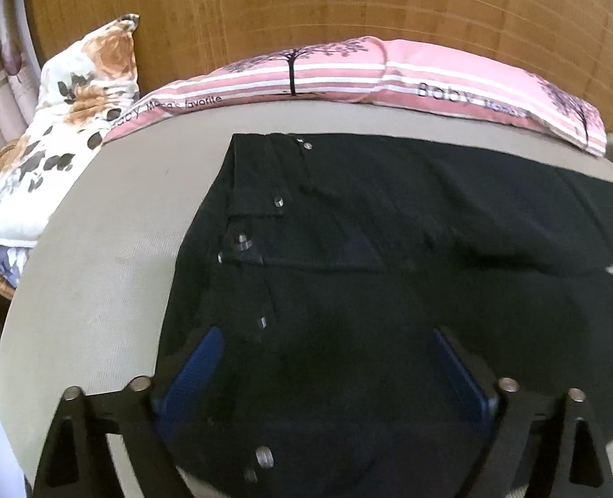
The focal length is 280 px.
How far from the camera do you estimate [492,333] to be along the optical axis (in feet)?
0.57

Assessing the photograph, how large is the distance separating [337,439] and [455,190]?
26.0 centimetres

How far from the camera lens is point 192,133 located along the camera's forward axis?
1.251 ft

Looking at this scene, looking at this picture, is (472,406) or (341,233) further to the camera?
(341,233)

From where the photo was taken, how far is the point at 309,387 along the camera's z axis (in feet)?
0.55

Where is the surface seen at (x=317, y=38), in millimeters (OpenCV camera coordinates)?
(15, -432, 445)

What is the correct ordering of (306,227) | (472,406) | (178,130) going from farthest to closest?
(178,130) > (306,227) > (472,406)

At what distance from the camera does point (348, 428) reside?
14.9 centimetres

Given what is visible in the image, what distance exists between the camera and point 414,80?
0.33 m

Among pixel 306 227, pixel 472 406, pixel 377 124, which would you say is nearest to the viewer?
pixel 472 406

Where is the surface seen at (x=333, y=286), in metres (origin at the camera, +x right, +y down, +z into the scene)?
(0.021, 0.029, 0.207)

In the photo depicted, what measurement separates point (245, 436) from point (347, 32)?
0.64 metres

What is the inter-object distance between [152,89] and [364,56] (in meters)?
0.54

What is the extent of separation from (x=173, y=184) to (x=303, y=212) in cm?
18.8

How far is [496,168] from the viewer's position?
28.7 centimetres

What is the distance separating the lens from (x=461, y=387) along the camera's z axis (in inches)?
2.98

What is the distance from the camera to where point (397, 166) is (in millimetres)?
286

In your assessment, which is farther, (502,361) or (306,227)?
(306,227)

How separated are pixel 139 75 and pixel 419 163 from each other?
69.7 cm

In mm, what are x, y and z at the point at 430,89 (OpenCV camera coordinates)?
(182, -242, 333)

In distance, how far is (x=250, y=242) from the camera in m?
0.23

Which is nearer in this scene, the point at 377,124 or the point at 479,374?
the point at 479,374

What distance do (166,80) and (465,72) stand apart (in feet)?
2.13
